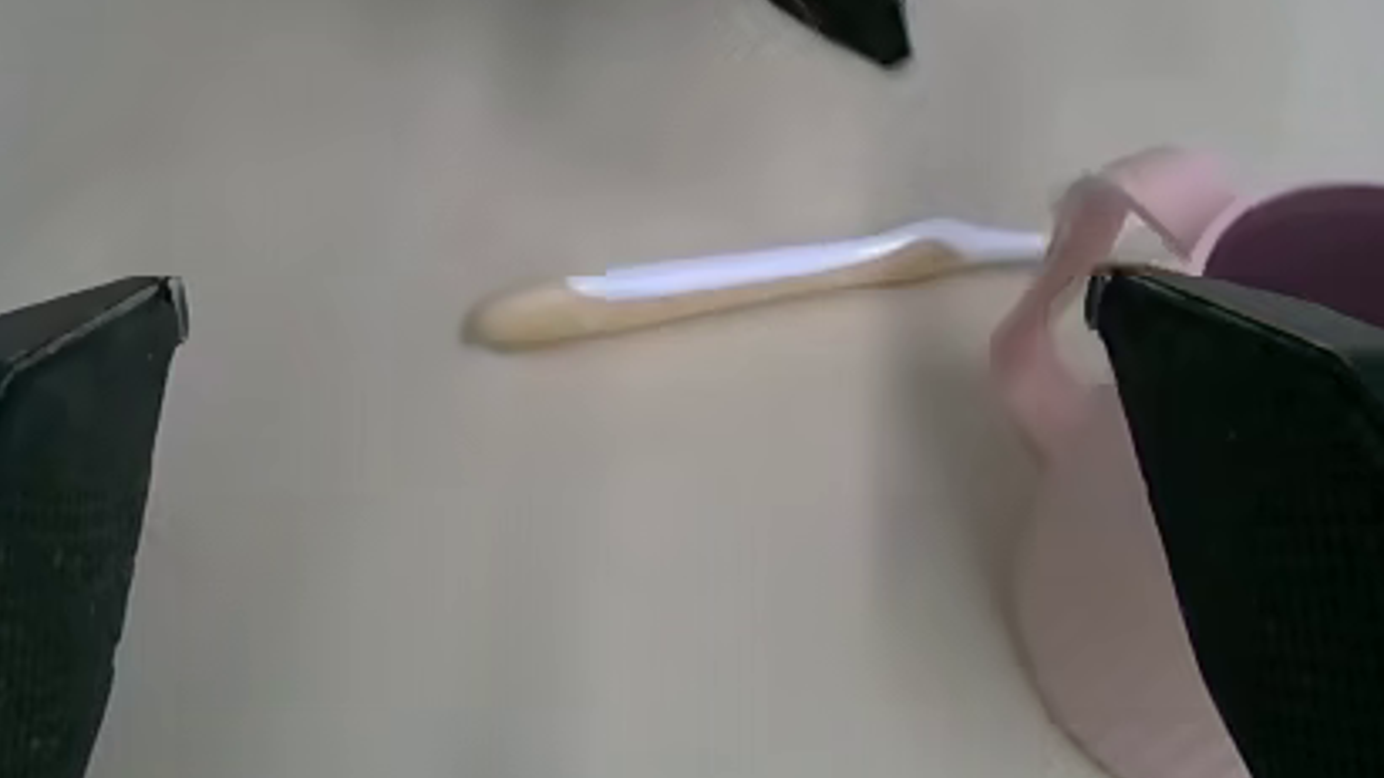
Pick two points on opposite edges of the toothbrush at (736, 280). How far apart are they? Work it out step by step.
Actual size ≈ 13.0 cm
Edges: (467, 326), (1025, 232)
Size in pixels = √((1025 − 467)² + (326 − 232)²) = 566 px
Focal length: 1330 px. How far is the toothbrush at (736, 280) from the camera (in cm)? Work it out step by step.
Distance = focal length × actual size / size in pixels = 1330 × 13.0 / 566 = 30.5 cm
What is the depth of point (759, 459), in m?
0.276
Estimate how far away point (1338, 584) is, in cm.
7.1
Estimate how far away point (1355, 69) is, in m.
0.358
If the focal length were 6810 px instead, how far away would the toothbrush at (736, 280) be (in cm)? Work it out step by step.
Distance = focal length × actual size / size in pixels = 6810 × 13.0 / 566 = 156.4 cm
